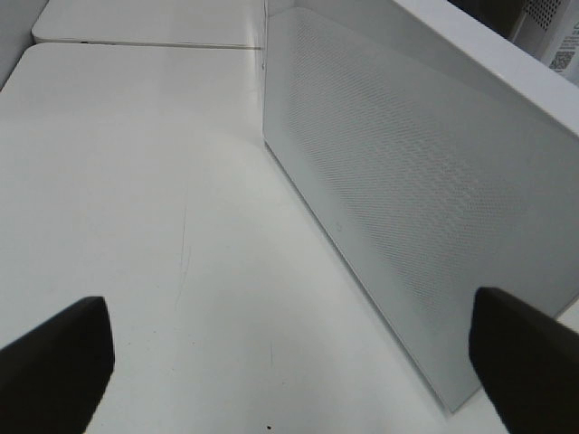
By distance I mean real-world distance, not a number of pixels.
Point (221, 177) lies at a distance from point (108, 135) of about 6 in.
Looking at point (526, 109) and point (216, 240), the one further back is point (216, 240).
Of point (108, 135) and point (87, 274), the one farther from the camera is point (108, 135).
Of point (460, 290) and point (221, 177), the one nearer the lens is point (460, 290).
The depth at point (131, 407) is 14 in.
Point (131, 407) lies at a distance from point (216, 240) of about 7 in.
